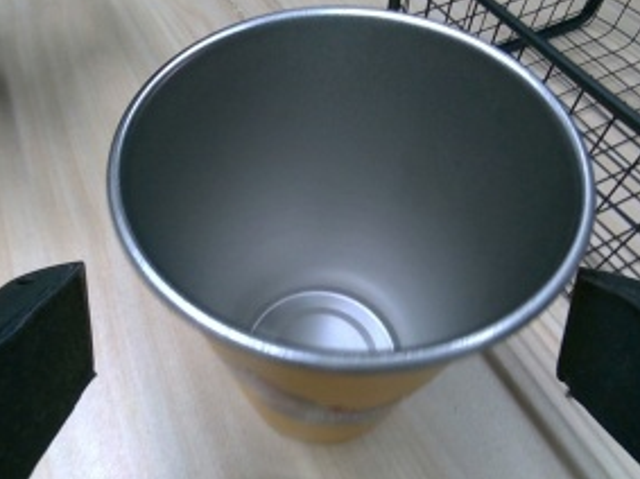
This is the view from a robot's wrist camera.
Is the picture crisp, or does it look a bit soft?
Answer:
It looks a bit soft and grainy, though the main shapes are still easy to make out.
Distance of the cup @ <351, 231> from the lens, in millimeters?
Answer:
Around 162 mm
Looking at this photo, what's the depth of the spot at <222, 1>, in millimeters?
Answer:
Around 312 mm
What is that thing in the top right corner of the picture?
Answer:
A black wire basket
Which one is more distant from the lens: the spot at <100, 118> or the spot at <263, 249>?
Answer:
The spot at <100, 118>
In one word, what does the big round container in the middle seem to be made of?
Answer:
Metal
